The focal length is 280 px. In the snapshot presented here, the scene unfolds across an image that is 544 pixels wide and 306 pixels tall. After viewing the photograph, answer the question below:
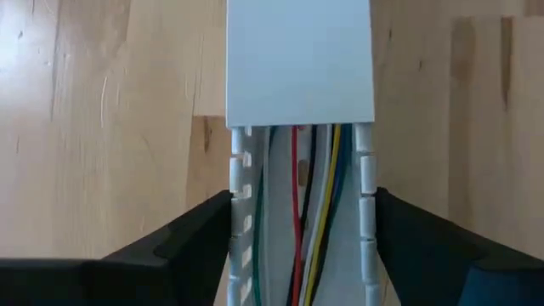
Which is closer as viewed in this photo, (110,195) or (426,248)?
(426,248)

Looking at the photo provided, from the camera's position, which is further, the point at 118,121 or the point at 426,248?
the point at 118,121

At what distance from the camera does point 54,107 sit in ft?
0.540

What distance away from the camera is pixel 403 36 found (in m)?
0.141

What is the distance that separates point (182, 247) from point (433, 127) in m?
0.129

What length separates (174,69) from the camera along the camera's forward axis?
156mm

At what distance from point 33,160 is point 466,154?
240 millimetres

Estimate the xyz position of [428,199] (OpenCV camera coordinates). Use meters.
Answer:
(0.075, 0.021, 0.133)

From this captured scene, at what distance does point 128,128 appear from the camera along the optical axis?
6.19 inches

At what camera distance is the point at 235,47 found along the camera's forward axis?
0.098 m

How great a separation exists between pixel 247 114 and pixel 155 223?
94 mm

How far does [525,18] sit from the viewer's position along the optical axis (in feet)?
0.438

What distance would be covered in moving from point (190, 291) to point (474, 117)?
0.145 m

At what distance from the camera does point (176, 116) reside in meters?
0.154

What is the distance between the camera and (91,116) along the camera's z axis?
161 millimetres

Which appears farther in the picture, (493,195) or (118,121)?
(118,121)

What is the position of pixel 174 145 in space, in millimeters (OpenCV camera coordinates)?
(-55, -5, 153)

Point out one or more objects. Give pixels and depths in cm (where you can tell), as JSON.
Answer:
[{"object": "cables", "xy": [297, 246]}, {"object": "channel", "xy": [299, 212], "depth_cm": 11.9}]
